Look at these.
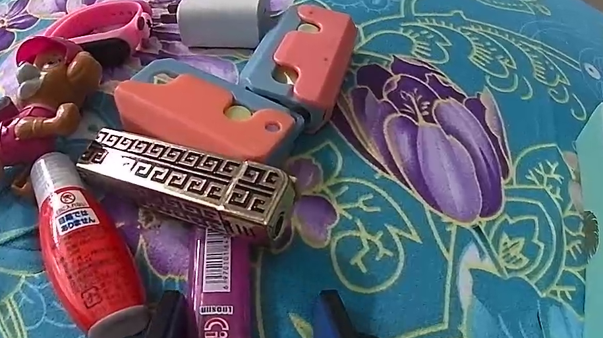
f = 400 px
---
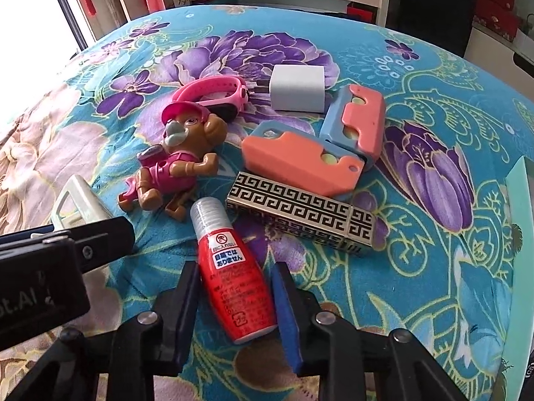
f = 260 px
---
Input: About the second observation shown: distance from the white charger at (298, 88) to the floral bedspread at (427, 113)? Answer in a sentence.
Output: The distance separating the white charger at (298, 88) and the floral bedspread at (427, 113) is roughly 123 mm.
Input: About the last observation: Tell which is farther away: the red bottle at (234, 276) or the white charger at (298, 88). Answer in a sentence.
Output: Between the red bottle at (234, 276) and the white charger at (298, 88), the one lying at greater depth is the white charger.
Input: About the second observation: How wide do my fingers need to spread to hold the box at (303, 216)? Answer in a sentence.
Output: The width of the box at (303, 216) is 23 mm.
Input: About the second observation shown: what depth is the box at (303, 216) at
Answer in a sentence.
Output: The box at (303, 216) has a depth from the camera of 127 mm.
